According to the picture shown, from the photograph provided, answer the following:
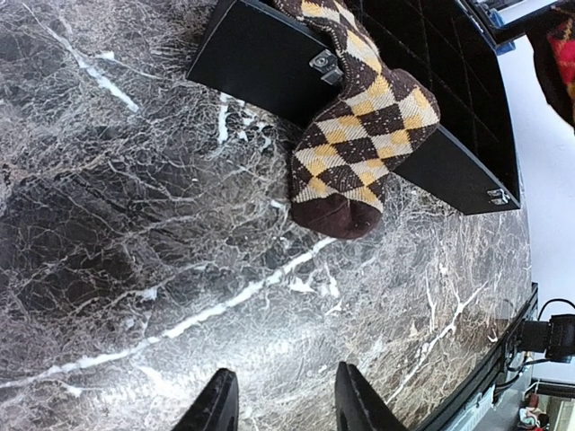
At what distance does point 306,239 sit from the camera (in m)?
0.21

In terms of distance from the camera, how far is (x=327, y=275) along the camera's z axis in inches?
8.39

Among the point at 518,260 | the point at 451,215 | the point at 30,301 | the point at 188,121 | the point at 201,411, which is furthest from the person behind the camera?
the point at 518,260

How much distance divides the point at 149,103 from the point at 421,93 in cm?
16.0

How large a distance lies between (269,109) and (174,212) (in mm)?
92

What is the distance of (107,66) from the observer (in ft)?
0.48

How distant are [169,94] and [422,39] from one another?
0.23 m

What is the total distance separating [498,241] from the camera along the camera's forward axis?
0.41 meters

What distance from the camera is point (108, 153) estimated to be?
0.14m

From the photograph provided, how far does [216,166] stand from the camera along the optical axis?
0.18 metres

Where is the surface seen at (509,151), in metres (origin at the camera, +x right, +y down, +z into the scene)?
(0.276, -0.078, 0.294)

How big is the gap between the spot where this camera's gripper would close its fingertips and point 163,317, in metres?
0.09

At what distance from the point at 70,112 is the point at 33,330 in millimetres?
117

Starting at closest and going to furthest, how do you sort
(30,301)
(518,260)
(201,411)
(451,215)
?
(201,411), (30,301), (451,215), (518,260)

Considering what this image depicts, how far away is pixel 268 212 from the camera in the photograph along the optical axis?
193 mm

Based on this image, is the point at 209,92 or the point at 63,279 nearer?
the point at 63,279

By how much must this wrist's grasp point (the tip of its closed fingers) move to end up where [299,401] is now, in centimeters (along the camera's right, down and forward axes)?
(1.2, 7.7, 9.9)

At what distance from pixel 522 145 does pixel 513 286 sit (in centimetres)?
37.9

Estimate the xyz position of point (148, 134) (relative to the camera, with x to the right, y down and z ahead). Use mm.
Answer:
(-73, -46, 157)

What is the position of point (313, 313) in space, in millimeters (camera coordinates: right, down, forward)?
(23, 67, 204)

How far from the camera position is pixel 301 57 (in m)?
0.14

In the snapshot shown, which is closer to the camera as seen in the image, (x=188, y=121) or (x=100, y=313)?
(x=100, y=313)

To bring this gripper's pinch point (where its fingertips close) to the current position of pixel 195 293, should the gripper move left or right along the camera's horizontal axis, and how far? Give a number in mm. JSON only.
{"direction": "left", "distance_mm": 49}

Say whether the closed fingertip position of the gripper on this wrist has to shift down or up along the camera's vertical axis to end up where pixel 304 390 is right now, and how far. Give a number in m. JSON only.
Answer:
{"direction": "down", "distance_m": 0.069}

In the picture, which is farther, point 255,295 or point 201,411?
point 255,295

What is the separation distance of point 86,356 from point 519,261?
67.5cm

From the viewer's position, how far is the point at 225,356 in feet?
0.55
